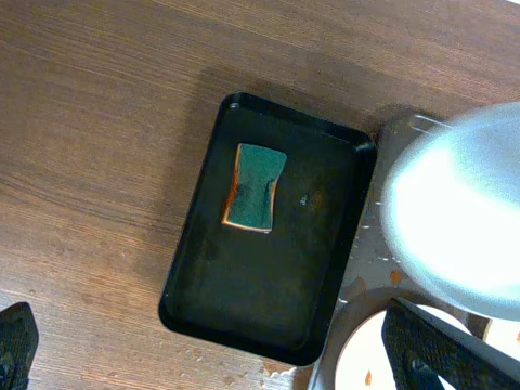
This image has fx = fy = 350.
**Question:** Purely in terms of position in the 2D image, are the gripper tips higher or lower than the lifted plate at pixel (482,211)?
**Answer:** In the 2D image, the gripper tips appear lower than the lifted plate at pixel (482,211).

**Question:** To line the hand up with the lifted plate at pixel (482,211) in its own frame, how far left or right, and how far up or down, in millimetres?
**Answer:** It's 227 mm to the right and 69 mm down in the gripper's frame.

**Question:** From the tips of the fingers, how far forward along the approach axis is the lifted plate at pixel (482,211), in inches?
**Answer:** Roughly 7.4 in ahead of the tips.

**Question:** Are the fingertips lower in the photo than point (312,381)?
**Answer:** No.

